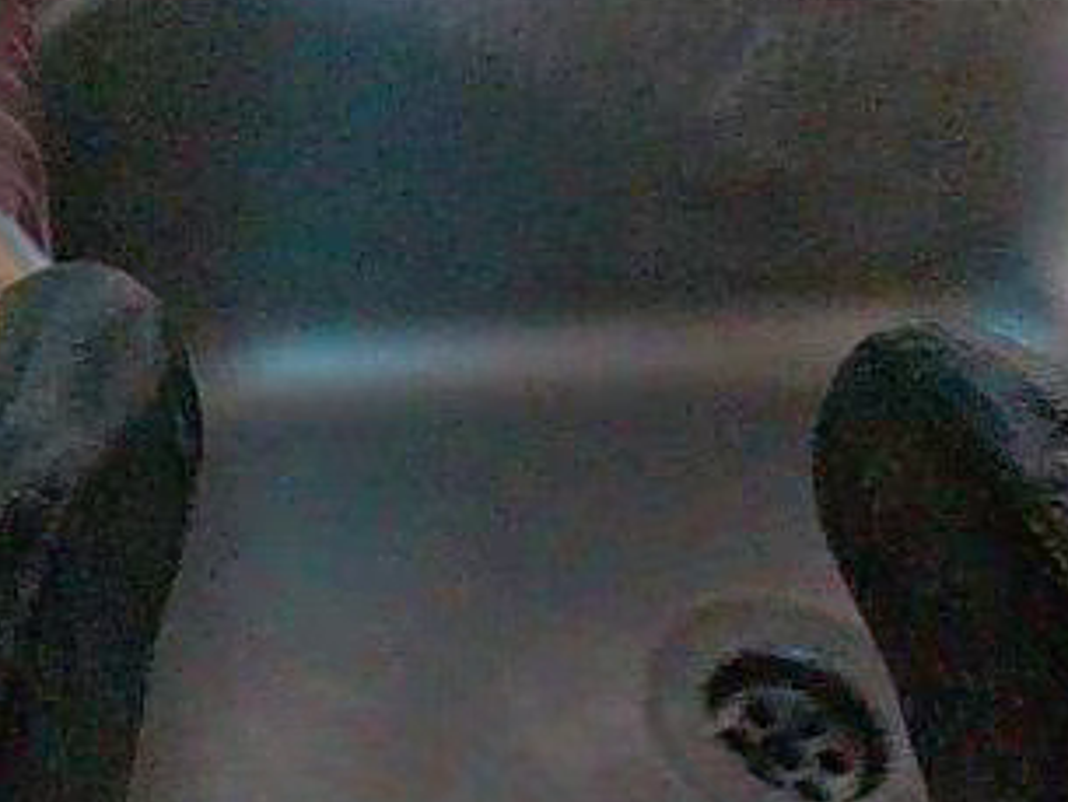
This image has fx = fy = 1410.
Is the drain at (793, 719) too wide for a parallel gripper with a 2 cm stroke?
Yes.
In which direction, left or right, would the drain at (793, 719) need to slide to be horizontally centred in this wrist-camera image?
Left.
